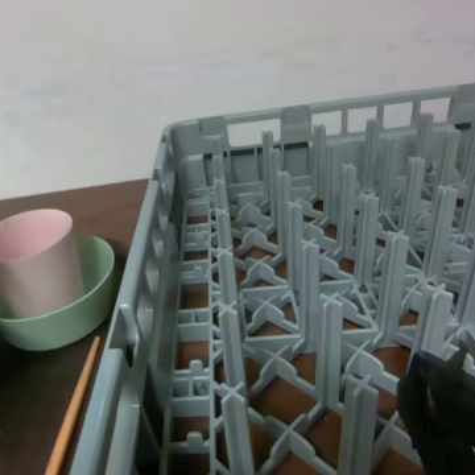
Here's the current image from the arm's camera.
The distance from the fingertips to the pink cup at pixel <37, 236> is 28.6 cm.
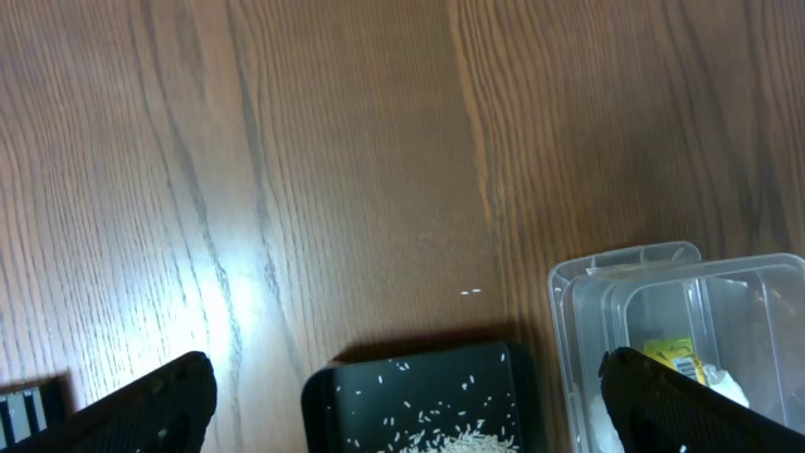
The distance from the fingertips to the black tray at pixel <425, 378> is 28.5 cm.
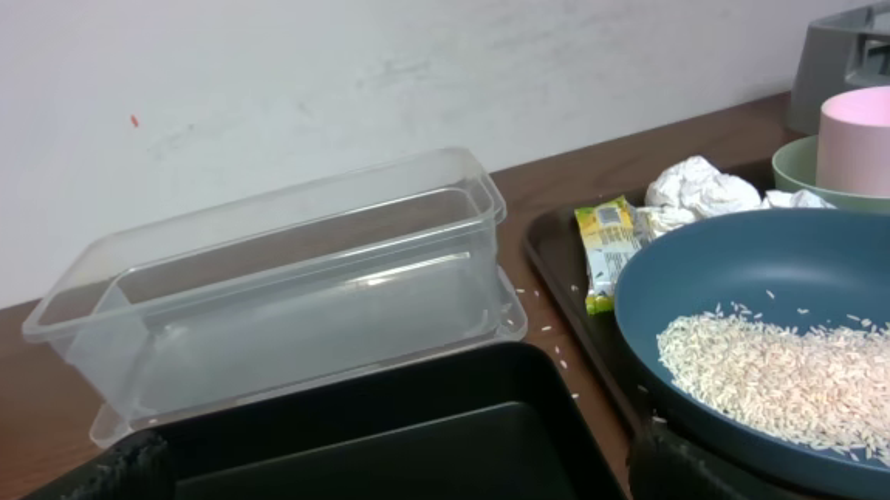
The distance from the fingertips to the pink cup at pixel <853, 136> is 39.0 cm.
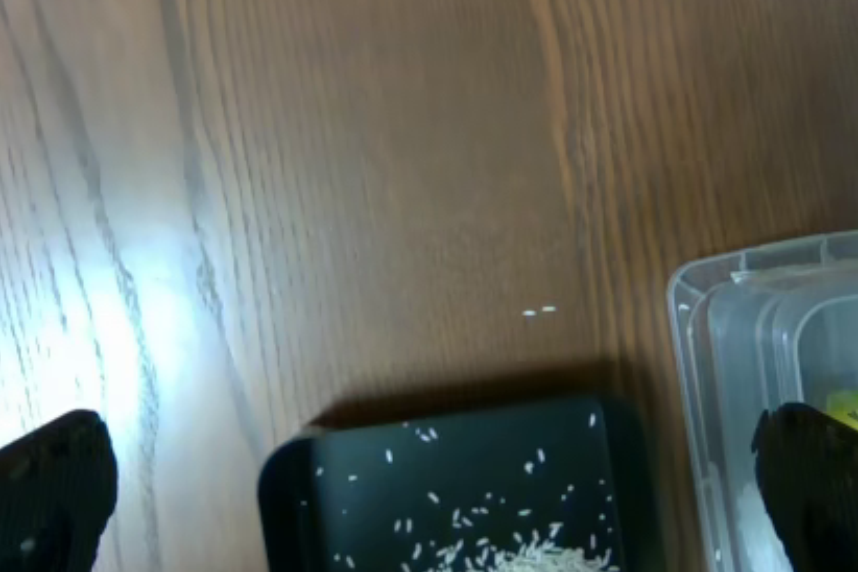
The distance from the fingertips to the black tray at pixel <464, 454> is 28.5 cm.
